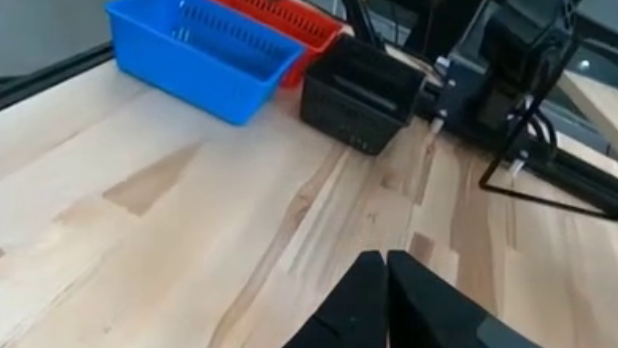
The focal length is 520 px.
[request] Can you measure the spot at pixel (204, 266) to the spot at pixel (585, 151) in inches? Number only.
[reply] 22.0
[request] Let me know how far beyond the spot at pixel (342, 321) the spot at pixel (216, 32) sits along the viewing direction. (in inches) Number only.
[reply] 18.7
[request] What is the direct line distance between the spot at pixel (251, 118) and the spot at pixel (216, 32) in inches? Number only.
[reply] 4.6
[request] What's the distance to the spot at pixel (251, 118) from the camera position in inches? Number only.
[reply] 19.5
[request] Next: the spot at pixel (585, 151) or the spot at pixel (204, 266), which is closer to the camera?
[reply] spot at pixel (204, 266)
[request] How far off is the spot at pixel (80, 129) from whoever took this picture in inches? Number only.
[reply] 15.7
